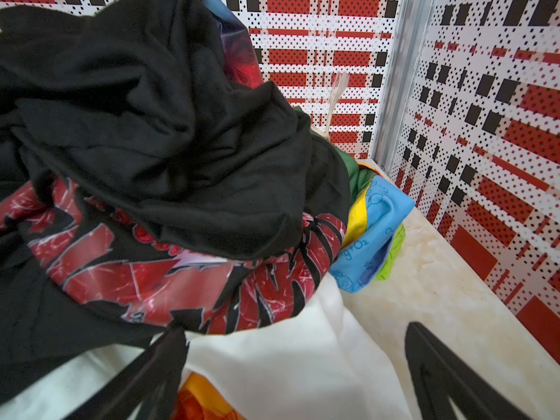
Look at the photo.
Tell me how far into the scene the white garment at pixel (x=286, y=363) sits, measured from the camera.
A. 598 millimetres
B. 307 millimetres
C. 158 millimetres
C. 158 millimetres
What's the distance from my viewpoint to the surface at (x=488, y=281)?
A. 92 millimetres
B. 164 millimetres
C. 293 millimetres
C. 293 millimetres
closest to cam between the surface at (x=329, y=56) and the surface at (x=554, y=180)?
A. the surface at (x=329, y=56)
B. the surface at (x=554, y=180)
B. the surface at (x=554, y=180)
In this picture, how far from the camera is the surface at (x=478, y=308)?
A. 517 millimetres
B. 337 millimetres
C. 793 millimetres
D. 220 millimetres
D. 220 millimetres
Give the depth of the surface at (x=546, y=44) relative to the camera.
A. 116 millimetres
B. 37 millimetres
C. 207 millimetres
D. 65 millimetres
C. 207 millimetres
Checking: how far is the surface at (x=322, y=313) from my camera right now?
A. 156 millimetres
B. 306 millimetres
C. 600 millimetres
D. 80 millimetres
A. 156 millimetres
What's the depth to the surface at (x=511, y=145)?
A. 247 millimetres
B. 52 millimetres
C. 113 millimetres
A. 247 millimetres
How far would I have to move to get from the white garment at pixel (x=286, y=363) to the surface at (x=511, y=145) in a straight line?
A. 97 millimetres
B. 53 millimetres
C. 176 millimetres
D. 321 millimetres
D. 321 millimetres
